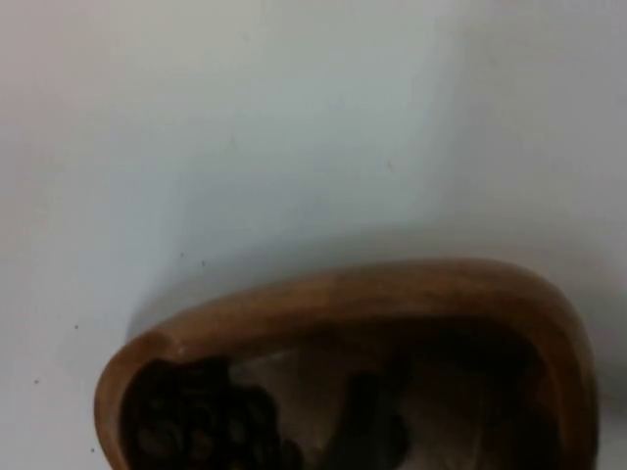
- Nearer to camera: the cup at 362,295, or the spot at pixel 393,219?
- the cup at 362,295
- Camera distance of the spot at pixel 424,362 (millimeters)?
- 110 mm
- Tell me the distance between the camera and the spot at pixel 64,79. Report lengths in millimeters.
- 133 mm
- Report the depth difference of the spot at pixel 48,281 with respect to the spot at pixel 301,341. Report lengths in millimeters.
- 25 mm
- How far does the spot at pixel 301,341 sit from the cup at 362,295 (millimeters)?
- 15 mm
